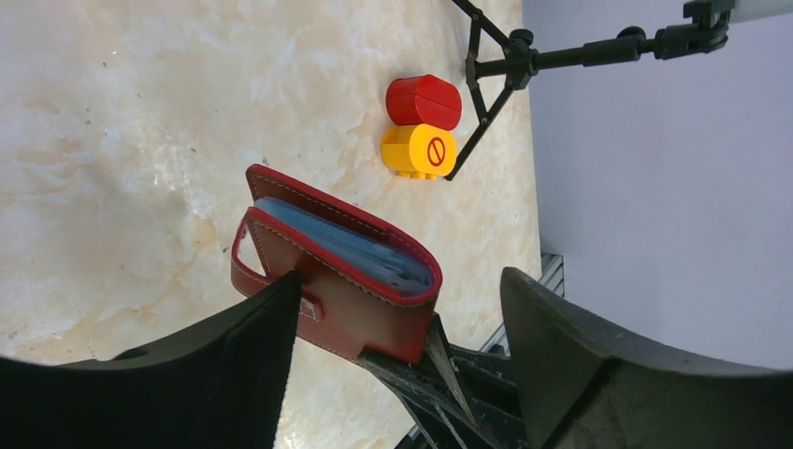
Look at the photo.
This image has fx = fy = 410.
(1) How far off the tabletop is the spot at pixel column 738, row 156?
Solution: About 21.4 centimetres.
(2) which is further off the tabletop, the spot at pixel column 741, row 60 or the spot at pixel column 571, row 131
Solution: The spot at pixel column 741, row 60.
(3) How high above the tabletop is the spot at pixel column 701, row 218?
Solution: About 18.6 centimetres.
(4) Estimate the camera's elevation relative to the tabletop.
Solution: About 24.0 centimetres.
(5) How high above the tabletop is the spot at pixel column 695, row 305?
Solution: About 18.9 centimetres.
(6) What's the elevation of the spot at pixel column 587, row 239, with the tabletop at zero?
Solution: About 4.6 centimetres.
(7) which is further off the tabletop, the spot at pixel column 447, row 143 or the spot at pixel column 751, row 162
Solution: The spot at pixel column 751, row 162.
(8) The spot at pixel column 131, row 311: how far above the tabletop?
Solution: About 0.0 centimetres.
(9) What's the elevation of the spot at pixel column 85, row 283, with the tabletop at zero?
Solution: About 0.0 centimetres.
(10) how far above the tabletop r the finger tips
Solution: About 14.4 centimetres.
